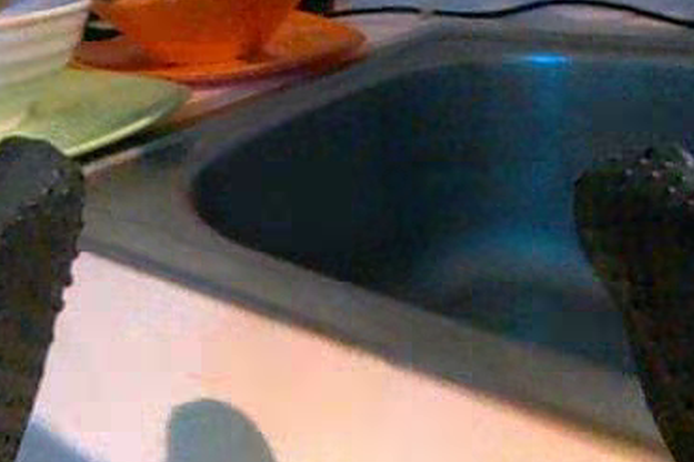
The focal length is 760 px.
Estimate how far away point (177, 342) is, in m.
0.208
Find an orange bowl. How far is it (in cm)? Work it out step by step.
Position in the image: (222, 19)
Edges: (102, 15), (290, 12)
Size in pixels = √((290 − 102)² + (15 − 12)²) = 188 px
Actual size ≈ 13.0 cm
Distance from the camera = focal length × actual size ÷ size in pixels = 760 × 13.0 ÷ 188 = 52.6 cm
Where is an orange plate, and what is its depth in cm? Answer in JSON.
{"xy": [311, 38], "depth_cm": 57.3}
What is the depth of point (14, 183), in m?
0.084
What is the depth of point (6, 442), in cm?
7.7
